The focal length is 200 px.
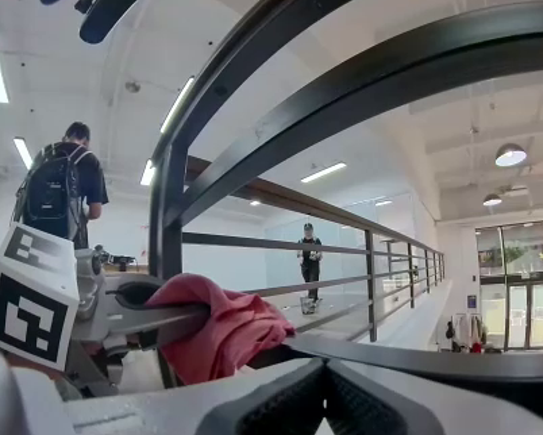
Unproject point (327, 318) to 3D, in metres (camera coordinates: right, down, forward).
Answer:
(0.261, 0.490, 0.889)

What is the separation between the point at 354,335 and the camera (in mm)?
980

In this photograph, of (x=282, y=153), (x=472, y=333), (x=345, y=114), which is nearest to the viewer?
(x=345, y=114)

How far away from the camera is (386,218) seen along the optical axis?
166.02 inches

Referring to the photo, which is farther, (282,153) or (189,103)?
(189,103)

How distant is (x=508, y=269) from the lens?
11.034 ft

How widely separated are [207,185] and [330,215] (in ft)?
2.782

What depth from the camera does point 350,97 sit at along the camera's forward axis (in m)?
0.118

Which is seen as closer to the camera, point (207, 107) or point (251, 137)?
point (251, 137)

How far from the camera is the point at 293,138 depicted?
16.2 cm

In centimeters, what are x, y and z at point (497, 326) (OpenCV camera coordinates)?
(665.1, 298.6, 312.5)

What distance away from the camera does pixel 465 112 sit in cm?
229.4

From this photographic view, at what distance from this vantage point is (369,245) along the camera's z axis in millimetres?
1280

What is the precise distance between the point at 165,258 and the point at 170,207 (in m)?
0.100

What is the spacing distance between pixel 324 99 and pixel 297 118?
0.024 m

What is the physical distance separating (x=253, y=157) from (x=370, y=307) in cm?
135.6

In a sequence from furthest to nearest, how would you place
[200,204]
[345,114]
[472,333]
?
[472,333], [200,204], [345,114]

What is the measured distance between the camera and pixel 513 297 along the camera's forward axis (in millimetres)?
3028

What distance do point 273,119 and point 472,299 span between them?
7383 millimetres

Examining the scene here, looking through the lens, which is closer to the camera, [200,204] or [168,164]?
[200,204]

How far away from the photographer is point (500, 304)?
326.4cm

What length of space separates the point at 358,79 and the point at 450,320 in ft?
24.086

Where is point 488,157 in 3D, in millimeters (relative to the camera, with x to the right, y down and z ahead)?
(4458, -1624, 2900)
